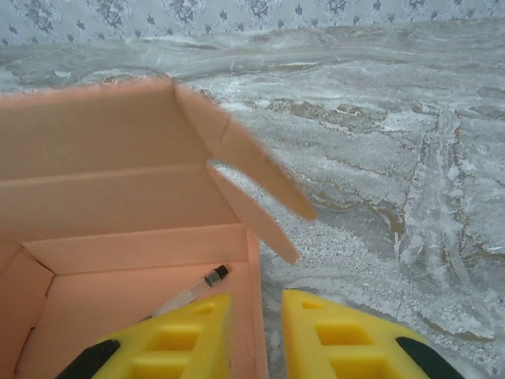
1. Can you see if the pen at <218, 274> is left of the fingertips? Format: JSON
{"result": true}
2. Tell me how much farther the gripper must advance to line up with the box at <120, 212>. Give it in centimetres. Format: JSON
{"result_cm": 6.0}
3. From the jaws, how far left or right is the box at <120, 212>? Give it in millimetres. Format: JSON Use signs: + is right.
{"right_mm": -65}
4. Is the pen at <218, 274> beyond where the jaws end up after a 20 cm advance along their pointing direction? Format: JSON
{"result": false}
